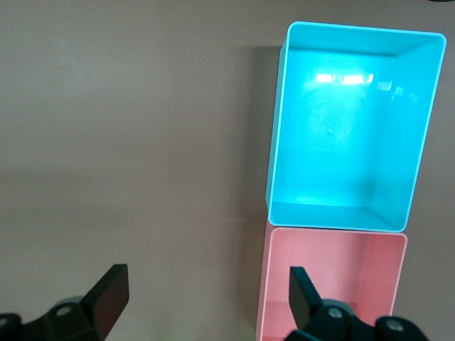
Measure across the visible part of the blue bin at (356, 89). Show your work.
Real span ≈ 32.2 cm
Opposite edges: (345, 228), (364, 27)
Span in pixels = √((364 − 345)² + (228 − 27)²) = 202 px
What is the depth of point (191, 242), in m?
0.576
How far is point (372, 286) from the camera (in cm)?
55.7
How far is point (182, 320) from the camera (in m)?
0.614
